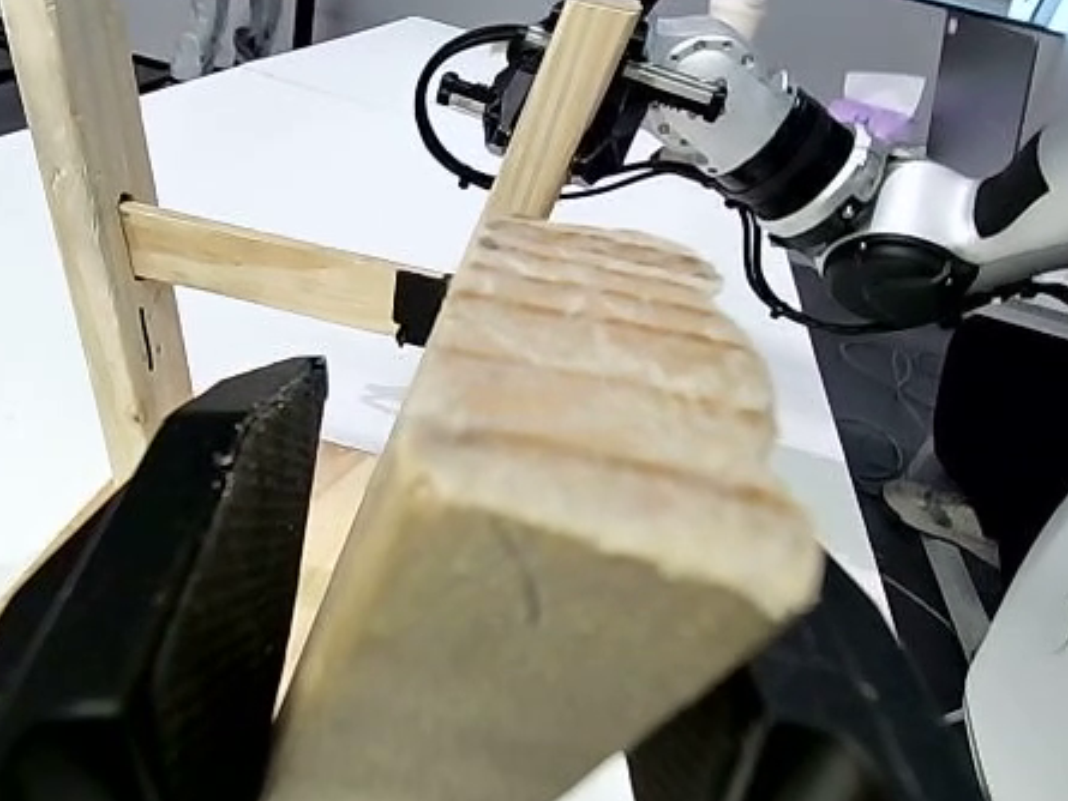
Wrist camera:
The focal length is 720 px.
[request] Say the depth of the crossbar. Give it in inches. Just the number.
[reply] 8.8
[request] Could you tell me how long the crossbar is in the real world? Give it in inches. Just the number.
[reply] 3.4
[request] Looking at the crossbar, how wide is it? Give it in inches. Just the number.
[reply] 0.9
